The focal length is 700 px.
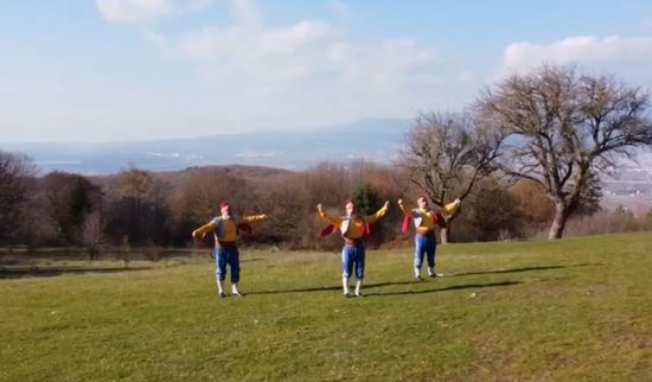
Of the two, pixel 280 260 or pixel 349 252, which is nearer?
pixel 349 252

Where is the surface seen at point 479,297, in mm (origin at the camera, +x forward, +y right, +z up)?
(16815, 3667, -2533)

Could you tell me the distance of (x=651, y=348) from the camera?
11403 mm

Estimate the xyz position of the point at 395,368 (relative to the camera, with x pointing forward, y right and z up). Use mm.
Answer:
(11403, 1121, -2863)

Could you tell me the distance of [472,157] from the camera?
5244 centimetres

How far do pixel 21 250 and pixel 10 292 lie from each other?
56460 mm

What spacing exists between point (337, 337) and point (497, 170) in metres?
39.5

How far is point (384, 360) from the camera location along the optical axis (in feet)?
39.1

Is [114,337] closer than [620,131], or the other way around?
[114,337]

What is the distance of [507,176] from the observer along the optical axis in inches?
1937

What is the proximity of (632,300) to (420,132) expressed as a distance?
3940 centimetres

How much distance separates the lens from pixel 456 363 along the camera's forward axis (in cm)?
1145

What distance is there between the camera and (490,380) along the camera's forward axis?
1054 centimetres

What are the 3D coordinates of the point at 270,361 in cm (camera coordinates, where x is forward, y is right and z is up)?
(1230, -96, -296)

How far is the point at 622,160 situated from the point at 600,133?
3622mm

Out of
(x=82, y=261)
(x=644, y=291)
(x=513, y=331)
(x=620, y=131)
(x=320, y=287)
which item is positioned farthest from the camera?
(x=82, y=261)

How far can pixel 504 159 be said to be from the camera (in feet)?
162

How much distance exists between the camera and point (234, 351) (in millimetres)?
13132

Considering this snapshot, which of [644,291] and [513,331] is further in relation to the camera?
[644,291]

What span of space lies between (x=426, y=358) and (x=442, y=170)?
137 feet

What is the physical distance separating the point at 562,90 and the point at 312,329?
1436 inches

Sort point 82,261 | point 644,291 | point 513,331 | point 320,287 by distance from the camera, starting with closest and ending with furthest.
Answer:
point 513,331 → point 644,291 → point 320,287 → point 82,261

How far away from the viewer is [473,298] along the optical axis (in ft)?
54.9
